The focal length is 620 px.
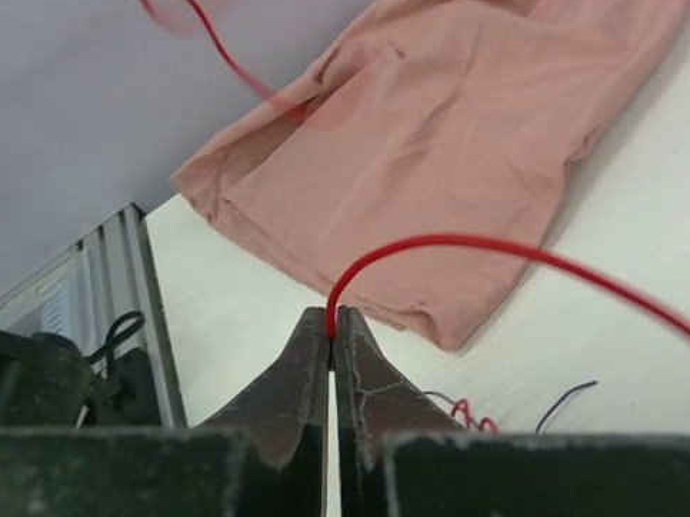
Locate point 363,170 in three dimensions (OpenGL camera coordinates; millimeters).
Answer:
(16, 74, -520)

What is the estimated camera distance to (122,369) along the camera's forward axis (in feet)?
1.725

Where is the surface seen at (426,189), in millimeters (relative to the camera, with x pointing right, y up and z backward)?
(64, 54, -484)

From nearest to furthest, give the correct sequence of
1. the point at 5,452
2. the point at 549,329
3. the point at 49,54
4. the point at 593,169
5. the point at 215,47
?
the point at 5,452 < the point at 549,329 < the point at 593,169 < the point at 49,54 < the point at 215,47

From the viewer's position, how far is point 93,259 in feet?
2.170

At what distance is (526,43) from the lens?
1.651 ft

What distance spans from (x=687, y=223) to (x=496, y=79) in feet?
0.668

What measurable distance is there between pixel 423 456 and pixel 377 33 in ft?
2.011

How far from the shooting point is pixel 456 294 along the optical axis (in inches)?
15.96

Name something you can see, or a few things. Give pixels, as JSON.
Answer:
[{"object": "red wire", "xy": [593, 277]}]

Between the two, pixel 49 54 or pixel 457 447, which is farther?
pixel 49 54

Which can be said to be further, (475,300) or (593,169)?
(593,169)

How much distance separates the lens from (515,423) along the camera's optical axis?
0.360 meters

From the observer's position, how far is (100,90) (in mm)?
602

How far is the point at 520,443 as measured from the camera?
3.4cm

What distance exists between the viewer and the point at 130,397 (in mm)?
501

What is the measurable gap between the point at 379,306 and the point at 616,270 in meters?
0.156

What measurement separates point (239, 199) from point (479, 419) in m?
0.309
